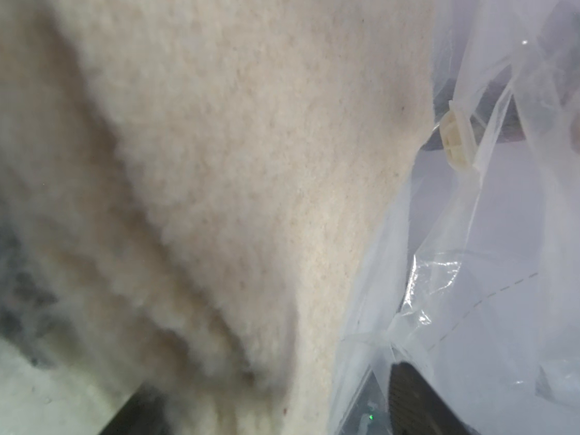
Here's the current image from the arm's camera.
* **the cream scarf at pixel (x=231, y=93) distance from fingertips:** 0.074 meters
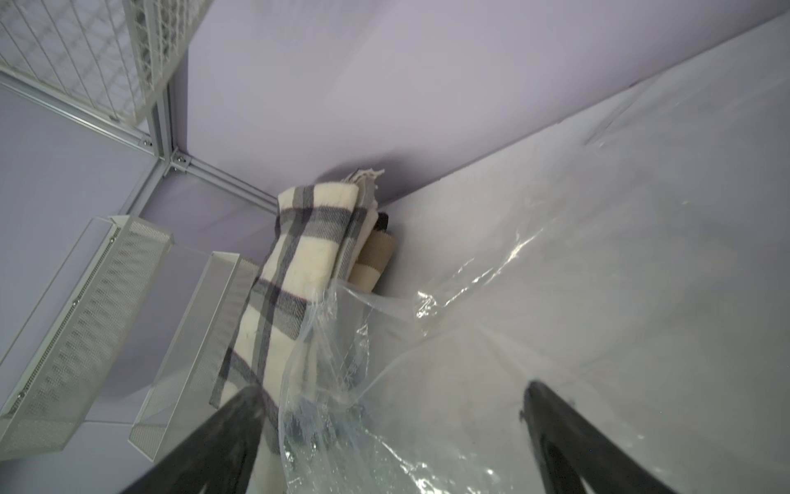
* **the scarf at pixel (x=308, y=240) distance from fingertips:** 0.331 meters
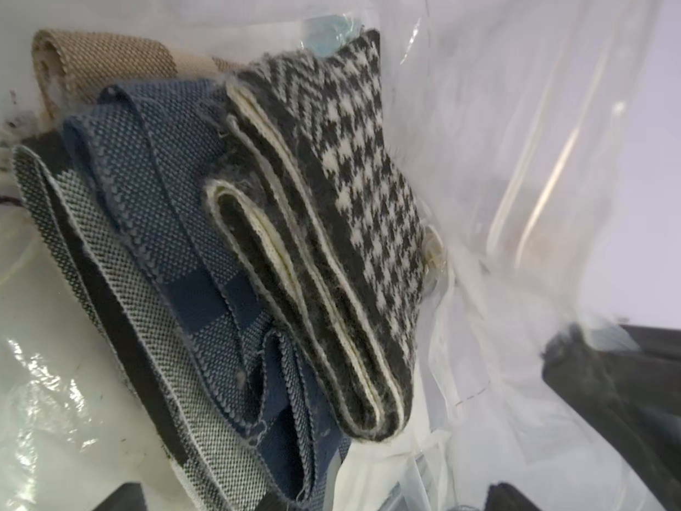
* **the scarf at pixel (x=350, y=215) distance from fingertips:** 0.136 meters
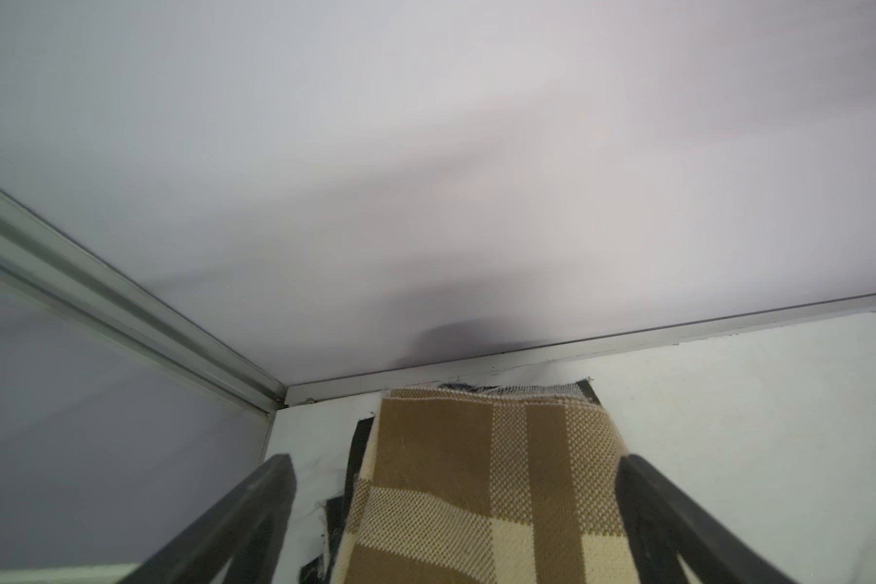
* **the plaid scarf at pixel (x=480, y=480) distance from fingertips:** 0.117 meters
